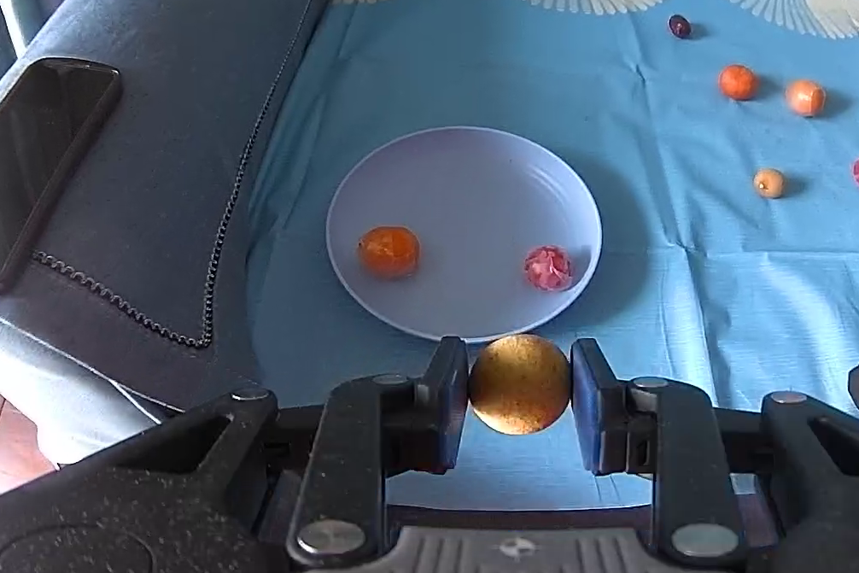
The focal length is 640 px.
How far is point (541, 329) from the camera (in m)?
0.43
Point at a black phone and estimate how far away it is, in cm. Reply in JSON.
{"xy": [20, 172], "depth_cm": 26.7}
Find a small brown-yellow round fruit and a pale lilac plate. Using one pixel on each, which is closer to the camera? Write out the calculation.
Small brown-yellow round fruit: at (520, 385), depth ≈ 12.9 cm
Pale lilac plate: at (456, 167), depth ≈ 50.6 cm
Comparison: 12.9 < 50.6
Closer to the camera: small brown-yellow round fruit
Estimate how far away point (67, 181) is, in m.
0.28
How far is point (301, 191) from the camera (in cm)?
48.9
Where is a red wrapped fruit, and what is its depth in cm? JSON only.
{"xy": [550, 267], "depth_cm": 42.8}
